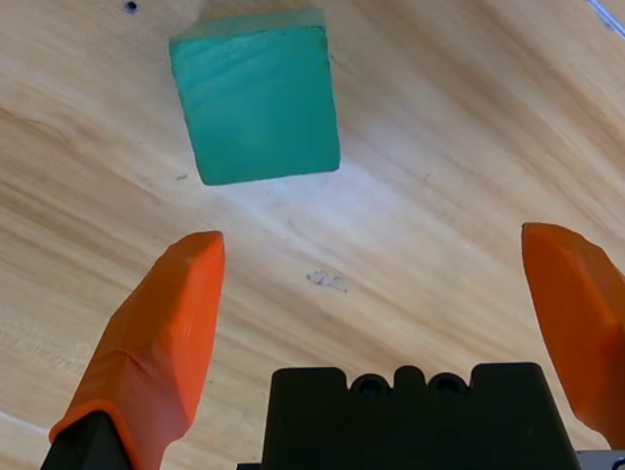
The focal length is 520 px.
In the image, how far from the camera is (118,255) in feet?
0.681

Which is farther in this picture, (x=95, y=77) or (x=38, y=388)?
(x=38, y=388)

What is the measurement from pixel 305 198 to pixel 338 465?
137 millimetres

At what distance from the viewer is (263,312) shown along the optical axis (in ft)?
0.730

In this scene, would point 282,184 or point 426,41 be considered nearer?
point 426,41

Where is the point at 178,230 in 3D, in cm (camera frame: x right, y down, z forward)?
(-5.1, -0.2, 20.2)

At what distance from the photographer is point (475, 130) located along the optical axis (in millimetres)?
183

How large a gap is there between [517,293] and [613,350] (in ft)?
0.430

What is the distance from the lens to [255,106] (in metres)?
0.139

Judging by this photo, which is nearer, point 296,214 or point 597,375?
point 597,375

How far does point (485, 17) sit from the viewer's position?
0.164 metres

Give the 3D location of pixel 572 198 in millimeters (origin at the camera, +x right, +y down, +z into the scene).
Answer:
(102, -14, 197)

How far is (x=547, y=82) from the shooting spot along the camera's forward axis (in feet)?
0.572

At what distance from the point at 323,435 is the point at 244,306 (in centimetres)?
15.4

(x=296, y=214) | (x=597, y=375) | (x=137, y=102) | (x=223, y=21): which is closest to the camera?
(x=597, y=375)

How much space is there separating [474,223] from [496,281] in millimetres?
31

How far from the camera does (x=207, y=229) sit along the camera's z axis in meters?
0.202

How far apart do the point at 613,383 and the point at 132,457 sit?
0.087 m

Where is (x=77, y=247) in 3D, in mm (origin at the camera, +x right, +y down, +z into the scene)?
(-91, 5, 205)

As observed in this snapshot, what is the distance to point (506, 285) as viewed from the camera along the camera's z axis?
218 millimetres

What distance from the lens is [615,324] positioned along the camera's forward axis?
9.2cm

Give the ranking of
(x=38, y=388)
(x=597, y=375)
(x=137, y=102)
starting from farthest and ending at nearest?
(x=38, y=388) → (x=137, y=102) → (x=597, y=375)

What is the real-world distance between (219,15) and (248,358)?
0.144 metres
